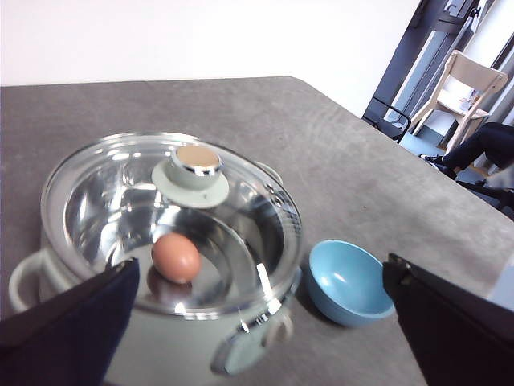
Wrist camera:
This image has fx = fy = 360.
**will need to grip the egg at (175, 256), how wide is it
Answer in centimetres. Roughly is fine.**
6 cm

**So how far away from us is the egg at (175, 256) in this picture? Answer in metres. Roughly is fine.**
0.36 m

